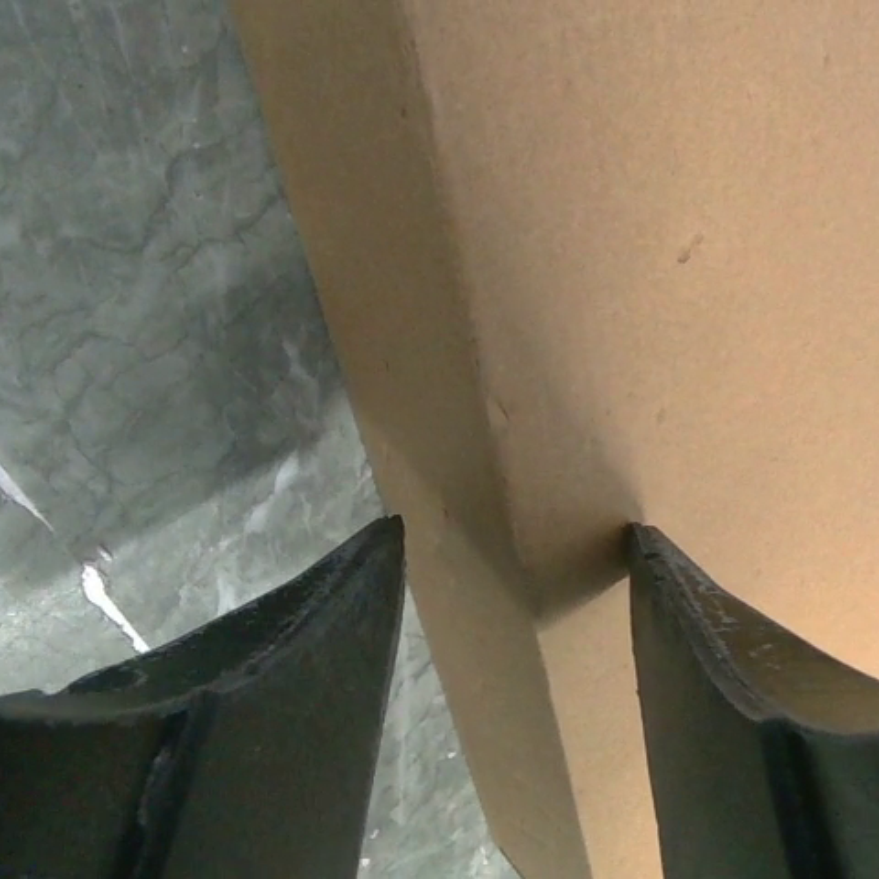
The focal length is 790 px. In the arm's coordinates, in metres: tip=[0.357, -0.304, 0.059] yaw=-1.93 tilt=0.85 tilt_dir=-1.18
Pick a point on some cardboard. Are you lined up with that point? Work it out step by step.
Cardboard: pixel (671, 215)
Going straight down, the gripper lands at: (515, 537)
Gap right in the image ≈ 0.017 m
Gap up in the image ≈ 0.059 m
Image right, in the arm's axes = (cos(yaw), sin(yaw)) = (cos(-1.93), sin(-1.93)) = (-0.352, -0.936)
Image up, in the arm's axes = (-sin(yaw), cos(yaw)) = (0.936, -0.352)
Move = gap right · image right + gap up · image up = 0.017 · (-0.352, -0.936) + 0.059 · (0.936, -0.352) = (0.049, -0.037) m
Target = tip + move = (0.357, -0.304) + (0.049, -0.037) = (0.406, -0.341) m
Distance to move = √(0.049² + (-0.037)²) = 0.061 m
Lined up (within 0.02 m)? 0.061 ≥ 0.02, so no
